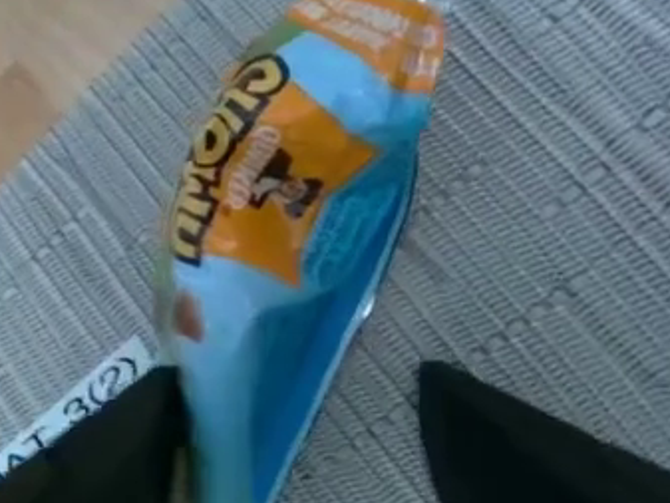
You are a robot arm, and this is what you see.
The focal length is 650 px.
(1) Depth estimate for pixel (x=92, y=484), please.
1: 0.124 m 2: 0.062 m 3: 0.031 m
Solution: 2
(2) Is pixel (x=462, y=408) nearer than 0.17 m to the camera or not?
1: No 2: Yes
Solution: 2
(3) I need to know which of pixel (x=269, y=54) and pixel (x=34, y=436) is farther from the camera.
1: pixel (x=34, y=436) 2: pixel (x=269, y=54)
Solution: 1
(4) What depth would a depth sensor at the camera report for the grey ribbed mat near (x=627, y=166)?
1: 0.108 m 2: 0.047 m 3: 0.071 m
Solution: 1
